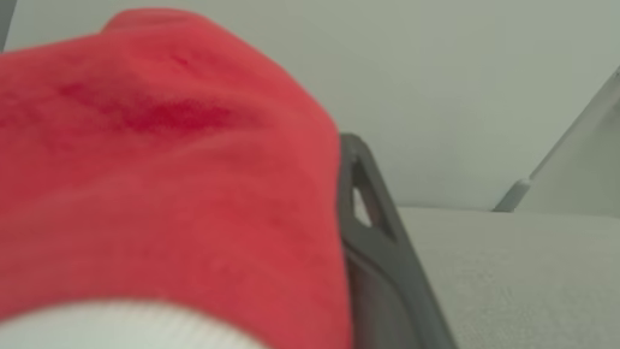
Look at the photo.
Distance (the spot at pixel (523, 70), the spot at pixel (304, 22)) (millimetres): 397
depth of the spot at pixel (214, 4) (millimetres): 606
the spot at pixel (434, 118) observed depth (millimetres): 884
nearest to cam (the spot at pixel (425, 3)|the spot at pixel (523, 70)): spot at pixel (425, 3)
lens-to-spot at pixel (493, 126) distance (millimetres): 957
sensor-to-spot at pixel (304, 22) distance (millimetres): 667
